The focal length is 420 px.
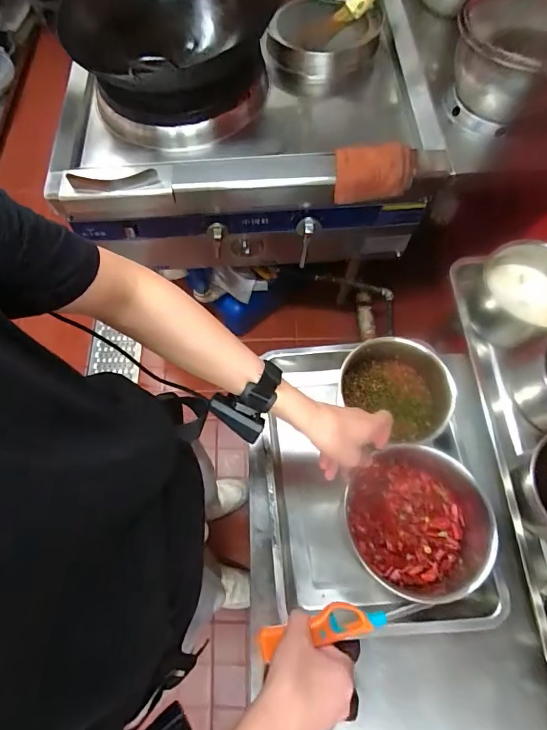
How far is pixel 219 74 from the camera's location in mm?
785

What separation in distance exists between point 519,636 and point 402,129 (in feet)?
4.224

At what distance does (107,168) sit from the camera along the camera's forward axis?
998 mm

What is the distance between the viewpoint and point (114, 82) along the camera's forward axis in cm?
81.3

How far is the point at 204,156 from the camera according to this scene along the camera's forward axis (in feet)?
3.216

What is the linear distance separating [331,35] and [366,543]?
49.57 inches

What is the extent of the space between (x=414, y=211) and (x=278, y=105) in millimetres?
644

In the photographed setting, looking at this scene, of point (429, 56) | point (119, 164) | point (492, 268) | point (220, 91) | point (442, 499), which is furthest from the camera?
point (429, 56)

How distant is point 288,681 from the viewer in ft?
1.406

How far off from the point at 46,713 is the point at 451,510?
1.669 ft

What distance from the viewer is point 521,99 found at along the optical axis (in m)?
0.868

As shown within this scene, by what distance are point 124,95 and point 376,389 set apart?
82.6 cm

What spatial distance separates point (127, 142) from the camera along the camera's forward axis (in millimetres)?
992

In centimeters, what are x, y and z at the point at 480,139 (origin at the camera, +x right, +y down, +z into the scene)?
(47.6, -52.8, 97.7)

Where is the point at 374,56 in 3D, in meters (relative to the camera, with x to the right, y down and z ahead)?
(0.245, -0.760, 0.994)

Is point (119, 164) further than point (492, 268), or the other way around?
point (119, 164)

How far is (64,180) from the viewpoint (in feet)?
2.804

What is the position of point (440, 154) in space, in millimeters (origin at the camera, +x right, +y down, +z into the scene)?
(367, -472, 934)

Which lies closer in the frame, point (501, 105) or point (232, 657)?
point (501, 105)

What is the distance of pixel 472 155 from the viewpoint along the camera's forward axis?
101.5 centimetres

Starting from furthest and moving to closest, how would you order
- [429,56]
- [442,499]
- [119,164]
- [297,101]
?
[297,101], [429,56], [119,164], [442,499]

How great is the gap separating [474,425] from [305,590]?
1.302 feet
